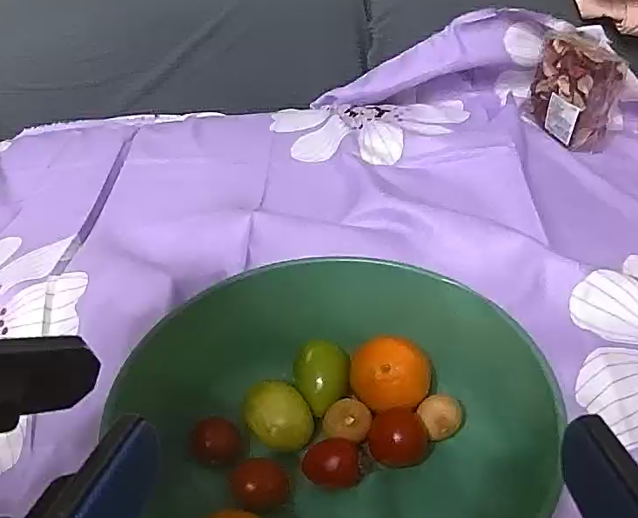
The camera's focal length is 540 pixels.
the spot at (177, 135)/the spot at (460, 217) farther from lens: the spot at (177, 135)
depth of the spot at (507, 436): 251 millimetres
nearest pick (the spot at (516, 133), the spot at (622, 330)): the spot at (622, 330)
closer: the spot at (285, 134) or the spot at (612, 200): the spot at (612, 200)
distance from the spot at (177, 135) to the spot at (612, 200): 481 millimetres
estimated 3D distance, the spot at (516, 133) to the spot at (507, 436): 360 millimetres
